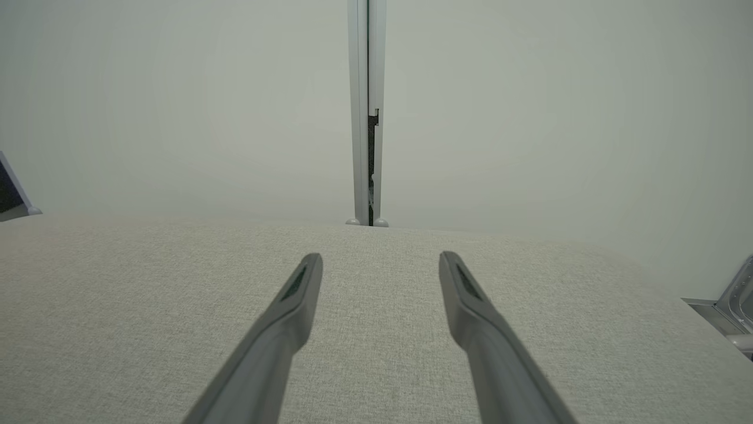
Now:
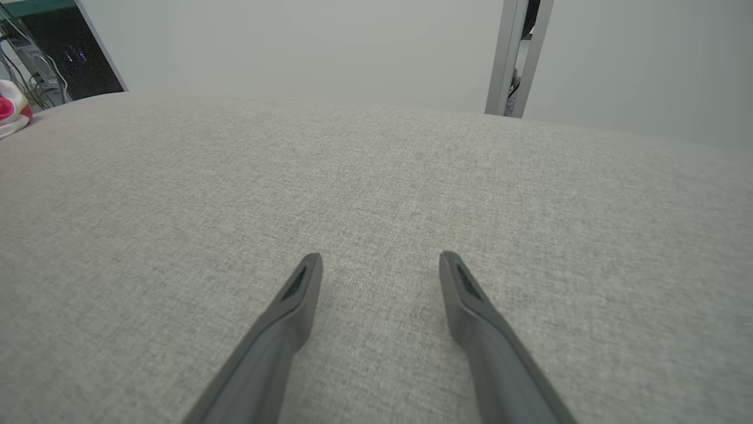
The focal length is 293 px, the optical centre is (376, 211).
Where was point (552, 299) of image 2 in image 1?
[328, 321]
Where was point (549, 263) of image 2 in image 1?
[332, 307]
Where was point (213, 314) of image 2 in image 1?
[174, 352]
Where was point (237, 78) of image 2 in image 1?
[152, 193]
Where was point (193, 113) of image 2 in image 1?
[131, 240]
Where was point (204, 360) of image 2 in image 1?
[172, 369]
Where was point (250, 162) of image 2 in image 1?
[182, 274]
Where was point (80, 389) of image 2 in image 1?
[110, 392]
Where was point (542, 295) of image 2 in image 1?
[324, 320]
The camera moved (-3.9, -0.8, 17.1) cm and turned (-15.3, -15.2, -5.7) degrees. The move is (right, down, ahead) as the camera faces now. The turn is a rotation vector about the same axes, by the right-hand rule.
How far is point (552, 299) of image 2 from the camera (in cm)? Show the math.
Same point in image 1: (328, 321)
Lens distortion: small
Without the rotation = (328, 321) rotated by (15.3, 15.2, 5.7) degrees = (401, 236)
Disparity in x = 401 - 552 = -151 px
Pixels from centre = 401 - 376 = 25 px
Depth = (focal length * move right - pixels from centre * move ahead) / disparity = (293 * (-3.9) - 25 * 17.1) / (-151) = (-1142.7 - 427.5) / (-151) = -1570.2 / (-151) = 10.4 cm
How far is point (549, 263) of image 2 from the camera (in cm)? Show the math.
Same point in image 1: (332, 307)
Lens distortion: small
Without the rotation = (332, 307) rotated by (15.3, 15.2, 5.7) degrees = (406, 224)
Disparity in x = 406 - 549 = -143 px
Pixels from centre = 406 - 376 = 30 px
Depth = (focal length * move right - pixels from centre * move ahead) / disparity = (293 * (-3.9) - 30 * 17.1) / (-143) = (-1142.7 - 513) / (-143) = -1655.7 / (-143) = 11.6 cm
